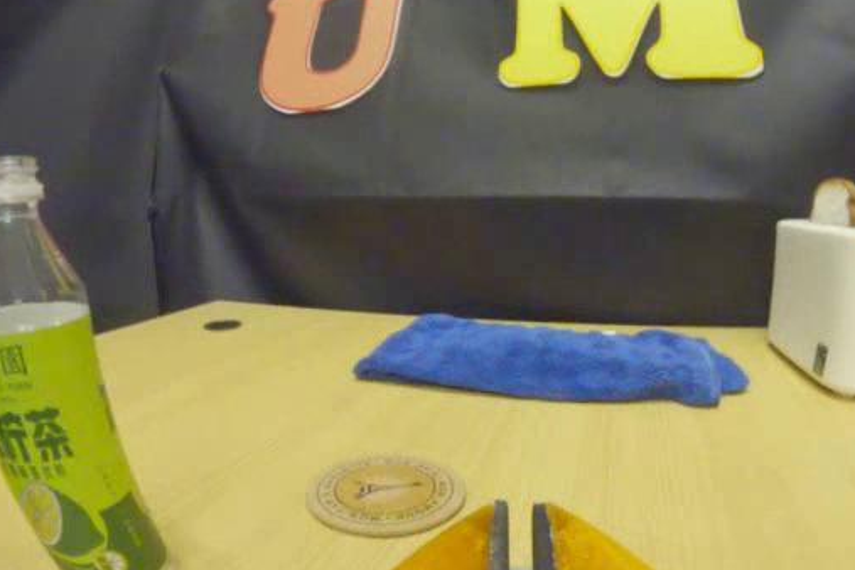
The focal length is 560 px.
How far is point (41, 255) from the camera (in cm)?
15.2
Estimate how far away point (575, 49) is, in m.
0.696
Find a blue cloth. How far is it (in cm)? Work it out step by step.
Location: (532, 361)
Edges: (376, 348), (745, 374)
Span in the image = sqrt((745 - 376)^2 + (374 - 348)^2) = 370 px
Actual span: about 36.8 cm
Distance = focal length * actual span / span in the image = 560 * 36.8 / 370 = 55.7 cm
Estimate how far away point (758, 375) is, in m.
0.517
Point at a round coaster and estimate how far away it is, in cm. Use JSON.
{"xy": [381, 496], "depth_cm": 30.4}
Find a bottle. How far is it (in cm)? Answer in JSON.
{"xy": [68, 479], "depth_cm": 15.2}
